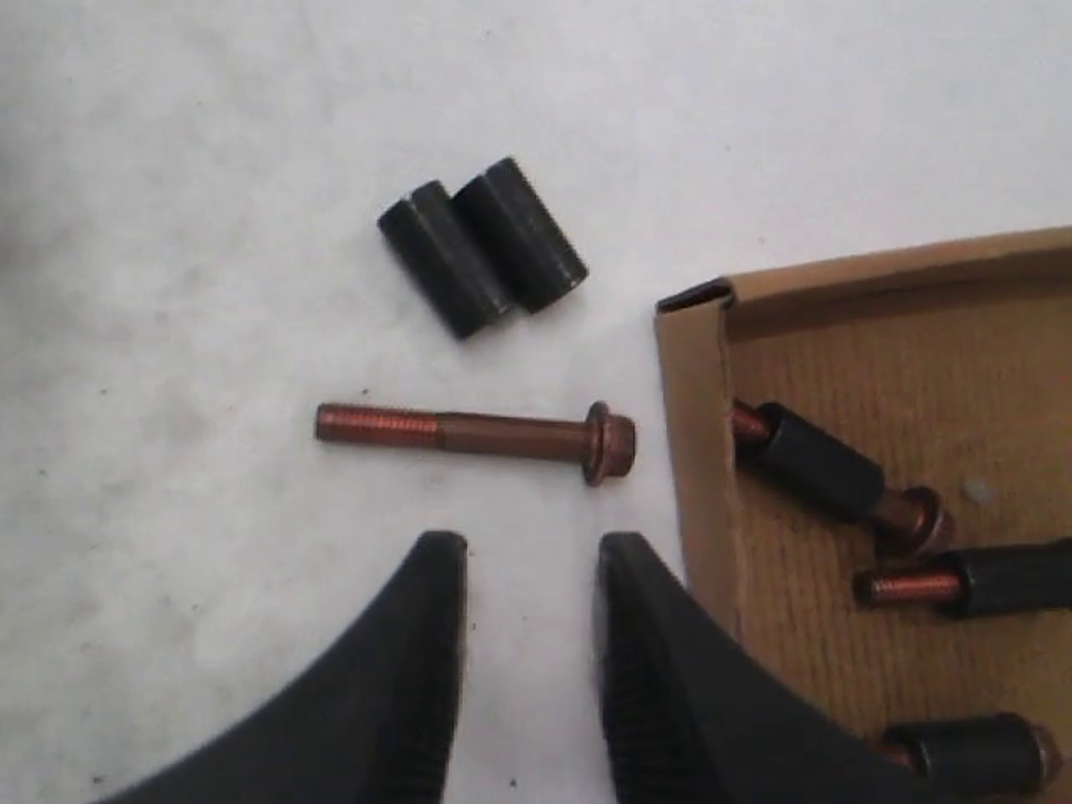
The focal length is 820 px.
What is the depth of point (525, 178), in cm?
19.4
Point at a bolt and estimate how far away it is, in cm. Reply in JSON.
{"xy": [600, 443], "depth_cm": 19.5}
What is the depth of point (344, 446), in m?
0.194
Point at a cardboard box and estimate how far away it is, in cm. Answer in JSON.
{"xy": [928, 355], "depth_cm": 23.4}
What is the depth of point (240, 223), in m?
0.190
